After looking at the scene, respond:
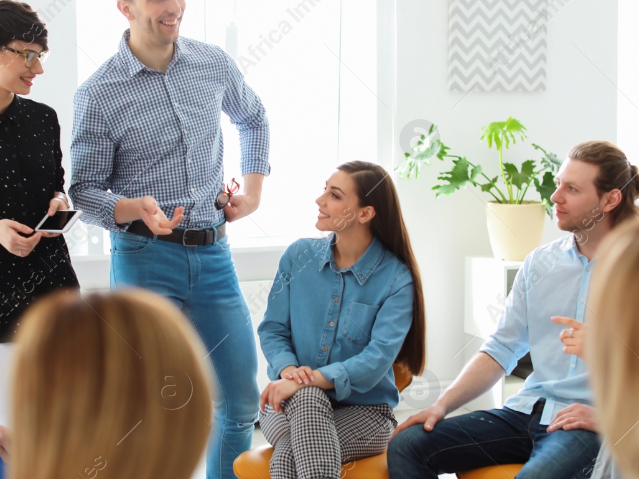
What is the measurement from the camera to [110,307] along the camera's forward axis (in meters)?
0.82

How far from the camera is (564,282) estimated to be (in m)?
2.35

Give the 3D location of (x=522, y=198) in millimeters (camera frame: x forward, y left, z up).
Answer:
(4236, -1056, 210)

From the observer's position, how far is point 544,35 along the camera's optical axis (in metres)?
4.56

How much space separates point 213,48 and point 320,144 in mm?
1768

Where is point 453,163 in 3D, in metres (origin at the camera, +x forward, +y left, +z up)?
(4.29, -0.71, 0.40)

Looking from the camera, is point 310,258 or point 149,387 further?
point 310,258

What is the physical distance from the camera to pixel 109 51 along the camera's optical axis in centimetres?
394

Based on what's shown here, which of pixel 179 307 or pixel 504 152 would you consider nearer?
pixel 179 307

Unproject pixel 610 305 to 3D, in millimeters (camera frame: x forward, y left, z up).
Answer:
(1040, -371, -84)

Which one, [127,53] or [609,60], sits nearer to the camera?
[127,53]

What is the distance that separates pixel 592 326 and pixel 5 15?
1.77 metres

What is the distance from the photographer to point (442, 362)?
450 centimetres

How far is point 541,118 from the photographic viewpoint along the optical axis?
4.60 m

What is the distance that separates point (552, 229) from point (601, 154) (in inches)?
91.3

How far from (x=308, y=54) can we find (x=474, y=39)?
0.90 metres

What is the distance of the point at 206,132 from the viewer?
2.61m

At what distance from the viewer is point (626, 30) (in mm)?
4993

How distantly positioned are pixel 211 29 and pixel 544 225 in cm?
208

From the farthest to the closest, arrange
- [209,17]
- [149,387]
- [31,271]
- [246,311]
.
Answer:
[209,17] > [246,311] > [31,271] > [149,387]

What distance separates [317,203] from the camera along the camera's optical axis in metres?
2.55

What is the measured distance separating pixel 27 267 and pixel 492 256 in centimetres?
284

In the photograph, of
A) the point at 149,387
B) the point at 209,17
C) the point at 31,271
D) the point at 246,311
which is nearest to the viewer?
the point at 149,387
